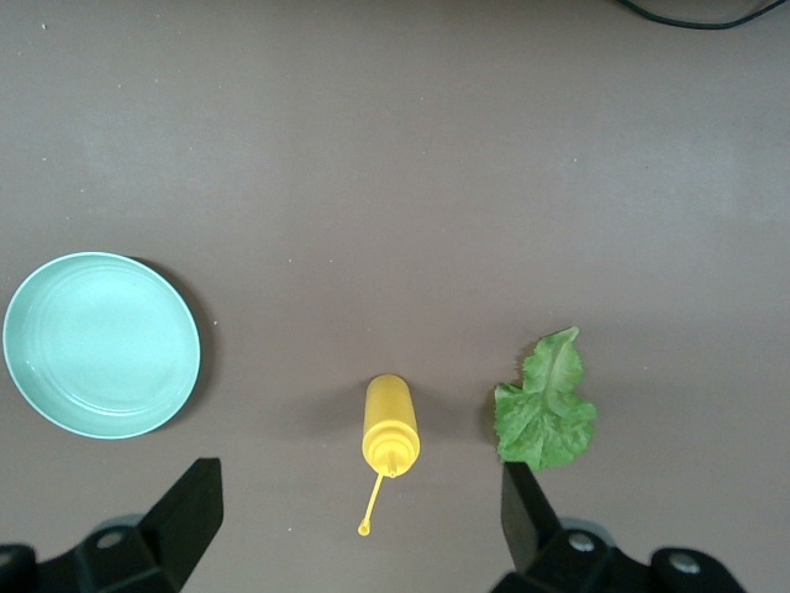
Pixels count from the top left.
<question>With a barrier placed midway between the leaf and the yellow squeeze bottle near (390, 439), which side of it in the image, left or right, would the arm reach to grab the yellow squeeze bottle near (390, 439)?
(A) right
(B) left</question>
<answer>B</answer>
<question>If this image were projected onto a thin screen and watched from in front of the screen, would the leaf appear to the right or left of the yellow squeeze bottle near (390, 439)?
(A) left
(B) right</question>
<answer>B</answer>
